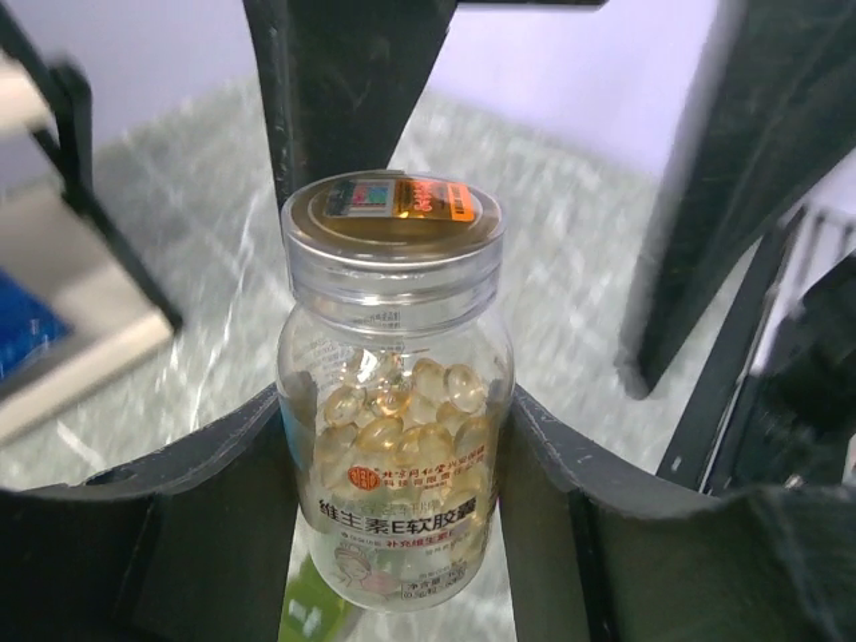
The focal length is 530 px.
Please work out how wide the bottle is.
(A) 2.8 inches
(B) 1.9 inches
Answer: B
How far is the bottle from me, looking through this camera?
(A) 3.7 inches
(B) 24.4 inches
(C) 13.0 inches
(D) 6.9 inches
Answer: A
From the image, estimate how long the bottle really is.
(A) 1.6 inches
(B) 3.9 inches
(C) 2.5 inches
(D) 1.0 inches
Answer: B
